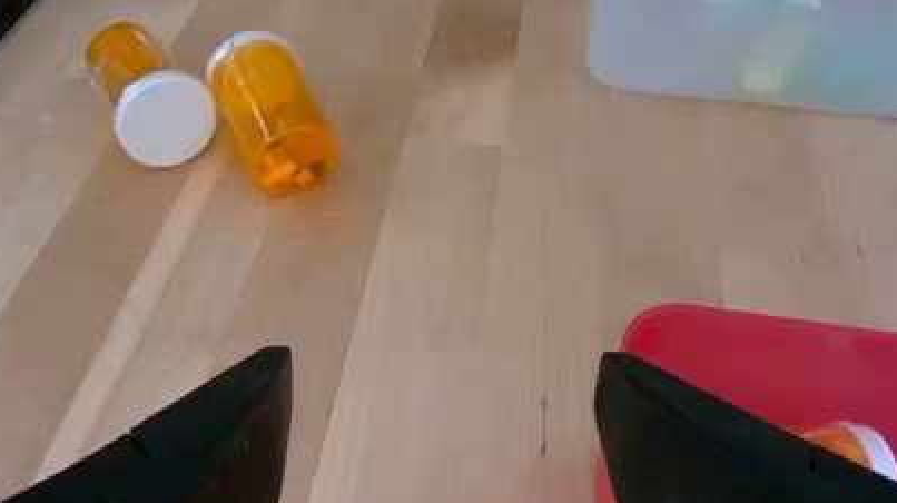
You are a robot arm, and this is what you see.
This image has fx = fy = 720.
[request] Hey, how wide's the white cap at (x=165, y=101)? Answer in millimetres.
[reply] ~45 millimetres
